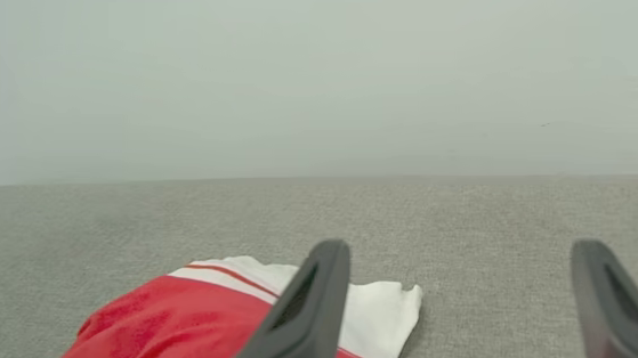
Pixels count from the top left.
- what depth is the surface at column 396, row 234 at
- 40.7 centimeters
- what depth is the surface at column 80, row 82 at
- 80.5 centimeters
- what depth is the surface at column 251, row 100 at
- 72.8 centimeters
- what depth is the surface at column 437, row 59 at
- 62.3 centimeters
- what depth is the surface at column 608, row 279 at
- 8.3 centimeters
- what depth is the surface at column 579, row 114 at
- 59.1 centimeters
